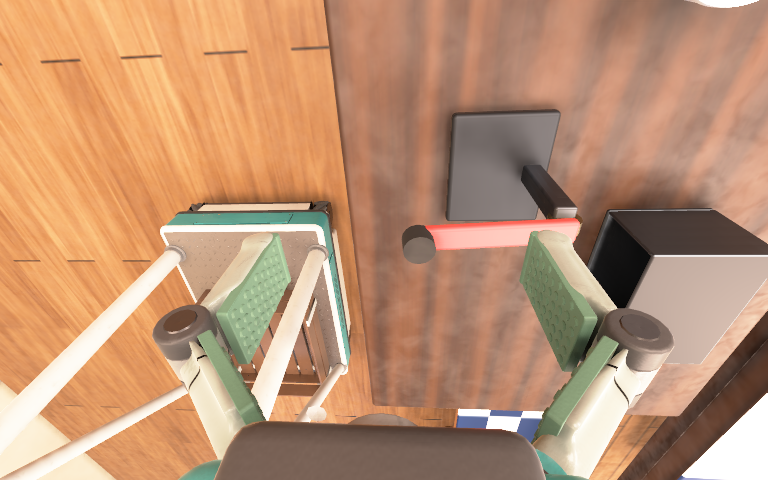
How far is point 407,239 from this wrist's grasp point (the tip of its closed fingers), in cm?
12.2

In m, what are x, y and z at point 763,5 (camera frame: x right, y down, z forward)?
(0.331, -0.204, 0.291)

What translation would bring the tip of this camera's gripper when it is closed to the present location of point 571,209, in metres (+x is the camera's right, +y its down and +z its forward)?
(0.153, -0.032, 0.150)

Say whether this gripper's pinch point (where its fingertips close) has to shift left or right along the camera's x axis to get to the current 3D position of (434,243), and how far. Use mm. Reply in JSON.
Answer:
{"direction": "right", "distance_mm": 32}

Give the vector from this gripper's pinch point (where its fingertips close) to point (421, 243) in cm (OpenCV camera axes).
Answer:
(2.2, -0.4, 12.0)

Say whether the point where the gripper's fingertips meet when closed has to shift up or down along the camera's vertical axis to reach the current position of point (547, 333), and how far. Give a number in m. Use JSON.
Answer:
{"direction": "down", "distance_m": 0.025}

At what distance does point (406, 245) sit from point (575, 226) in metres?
0.136

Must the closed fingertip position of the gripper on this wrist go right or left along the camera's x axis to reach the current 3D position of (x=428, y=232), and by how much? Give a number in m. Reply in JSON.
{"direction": "right", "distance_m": 0.028}

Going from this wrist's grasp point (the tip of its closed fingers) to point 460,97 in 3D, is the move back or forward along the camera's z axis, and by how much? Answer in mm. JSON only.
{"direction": "forward", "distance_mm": 212}

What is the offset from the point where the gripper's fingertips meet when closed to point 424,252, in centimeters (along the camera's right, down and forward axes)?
(2.4, 0.3, 12.5)

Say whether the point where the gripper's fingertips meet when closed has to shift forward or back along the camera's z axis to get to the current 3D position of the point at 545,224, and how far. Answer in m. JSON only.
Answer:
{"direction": "forward", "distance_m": 0.129}

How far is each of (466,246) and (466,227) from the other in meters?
0.017

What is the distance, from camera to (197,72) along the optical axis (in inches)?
42.44

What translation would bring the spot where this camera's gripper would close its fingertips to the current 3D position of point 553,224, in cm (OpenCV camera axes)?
(12.7, -1.9, 12.9)

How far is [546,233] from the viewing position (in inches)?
4.74

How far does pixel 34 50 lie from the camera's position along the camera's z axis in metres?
1.072

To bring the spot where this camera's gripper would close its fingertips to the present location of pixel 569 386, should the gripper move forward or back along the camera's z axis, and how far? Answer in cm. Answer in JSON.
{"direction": "back", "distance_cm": 6.3}

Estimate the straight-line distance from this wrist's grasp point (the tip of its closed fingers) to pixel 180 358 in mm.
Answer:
82

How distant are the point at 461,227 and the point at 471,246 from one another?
0.020 m

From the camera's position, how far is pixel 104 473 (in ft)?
9.798
